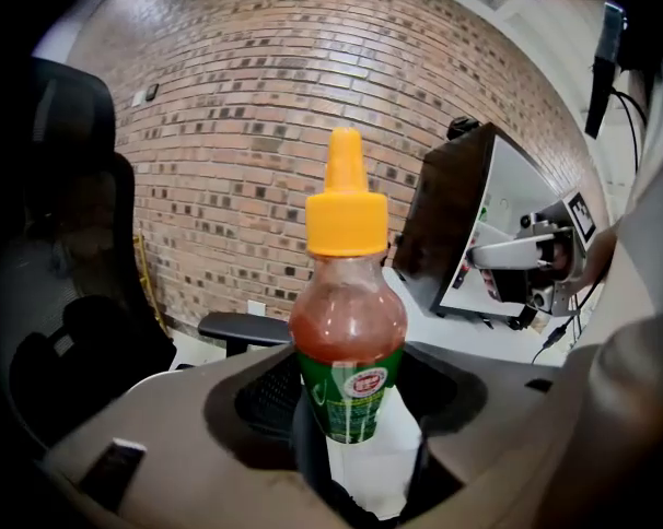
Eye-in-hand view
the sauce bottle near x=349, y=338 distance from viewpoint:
5 centimetres.
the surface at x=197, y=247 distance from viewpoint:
65 centimetres.
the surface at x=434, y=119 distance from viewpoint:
44 centimetres.
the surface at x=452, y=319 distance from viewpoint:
36 centimetres.
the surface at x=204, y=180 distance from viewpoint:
54 centimetres.
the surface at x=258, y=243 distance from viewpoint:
64 centimetres.
